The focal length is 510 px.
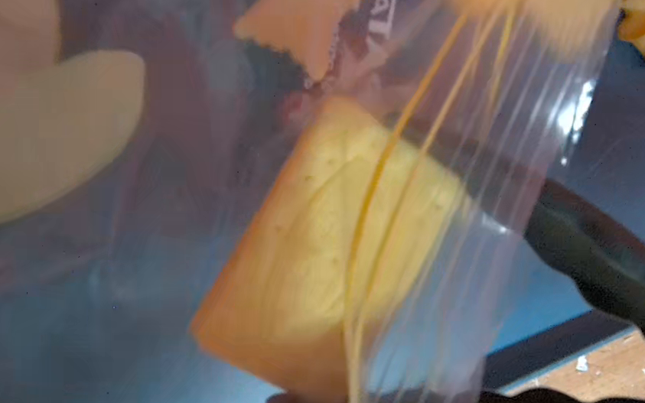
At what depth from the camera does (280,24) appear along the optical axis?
16.0 centimetres

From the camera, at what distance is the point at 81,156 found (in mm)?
145

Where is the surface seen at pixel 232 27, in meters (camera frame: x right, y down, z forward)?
(-0.025, -0.047, 0.156)

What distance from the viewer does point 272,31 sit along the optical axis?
0.521 feet

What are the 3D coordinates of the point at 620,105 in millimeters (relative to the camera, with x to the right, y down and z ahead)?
(127, -38, 211)

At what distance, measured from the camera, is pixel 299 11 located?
0.530 feet

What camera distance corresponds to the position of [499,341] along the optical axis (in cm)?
19.1

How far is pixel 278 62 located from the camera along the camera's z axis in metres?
0.159

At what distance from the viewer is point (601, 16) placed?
7.70 inches

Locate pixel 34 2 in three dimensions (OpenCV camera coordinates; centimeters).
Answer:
(-7.3, -4.7, 14.2)

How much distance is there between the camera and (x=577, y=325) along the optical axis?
0.202 meters

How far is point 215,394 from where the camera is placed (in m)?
0.158
